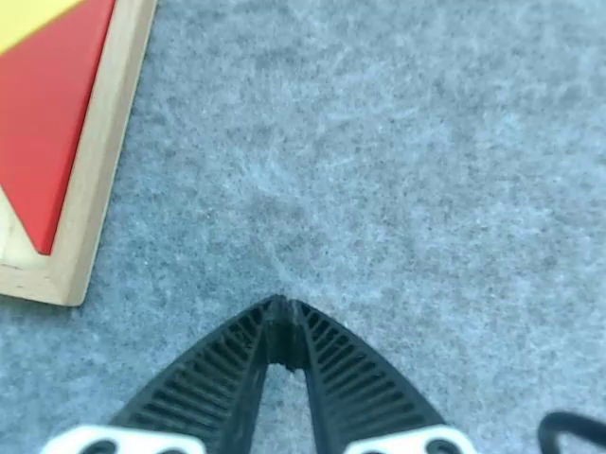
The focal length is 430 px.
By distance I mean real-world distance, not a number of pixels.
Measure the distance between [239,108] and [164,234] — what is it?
0.050m

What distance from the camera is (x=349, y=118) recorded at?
0.144m

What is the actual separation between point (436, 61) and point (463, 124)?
0.024 m

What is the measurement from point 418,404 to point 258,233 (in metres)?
0.075

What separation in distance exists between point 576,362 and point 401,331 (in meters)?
0.052

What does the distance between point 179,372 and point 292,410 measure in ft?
0.170

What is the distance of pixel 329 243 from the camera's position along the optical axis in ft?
0.453

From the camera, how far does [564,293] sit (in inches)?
5.17

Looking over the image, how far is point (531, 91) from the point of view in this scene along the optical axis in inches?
5.57

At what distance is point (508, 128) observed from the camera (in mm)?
140

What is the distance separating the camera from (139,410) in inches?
3.19

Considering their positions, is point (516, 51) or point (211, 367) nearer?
point (211, 367)

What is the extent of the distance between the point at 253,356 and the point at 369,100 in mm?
92

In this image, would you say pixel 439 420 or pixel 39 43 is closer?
pixel 439 420

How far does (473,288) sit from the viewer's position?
13.3 centimetres

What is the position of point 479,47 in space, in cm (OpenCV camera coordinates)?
(5.6, -6.1, 14.5)

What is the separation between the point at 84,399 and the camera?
0.445 ft

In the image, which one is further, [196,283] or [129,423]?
[196,283]

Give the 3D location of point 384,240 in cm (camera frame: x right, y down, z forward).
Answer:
(2.3, 0.4, 13.7)

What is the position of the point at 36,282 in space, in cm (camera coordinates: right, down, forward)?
(-8.6, 1.7, 13.3)

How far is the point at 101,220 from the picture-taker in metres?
0.140
